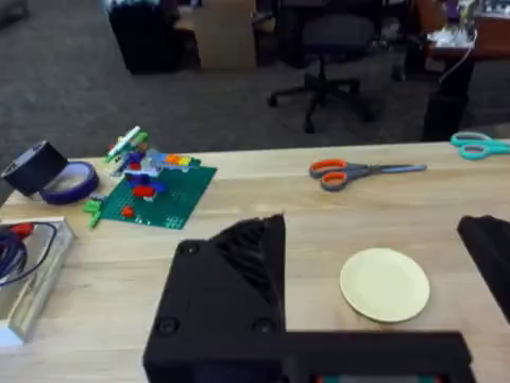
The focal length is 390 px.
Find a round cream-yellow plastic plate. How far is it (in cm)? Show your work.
Location: (384, 278)
Endpoints: (344, 265), (424, 305)
Size in pixels = sqrt((424 - 344)^2 + (305 - 265)^2) = 89 px
Physical size ≈ 11.3 cm
Depth = focal length * physical size / size in pixels = 390 * 11.3 / 89 = 49.5 cm
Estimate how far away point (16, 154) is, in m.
2.430
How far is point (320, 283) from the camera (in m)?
0.523
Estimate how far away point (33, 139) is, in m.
2.551
